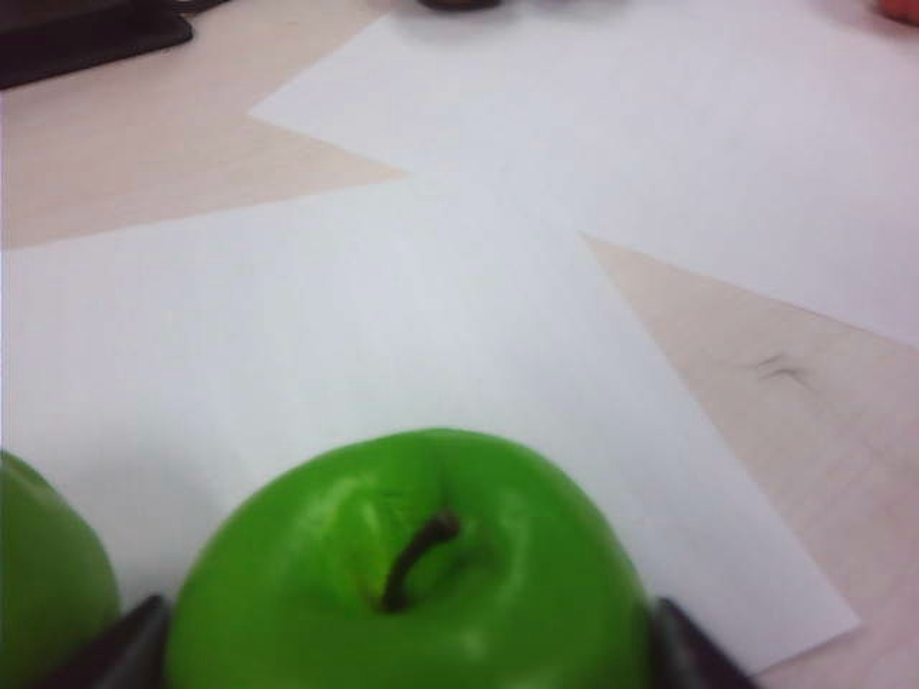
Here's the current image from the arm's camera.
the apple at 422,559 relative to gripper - 0.002 m right / 0.005 m up / 0.005 m forward
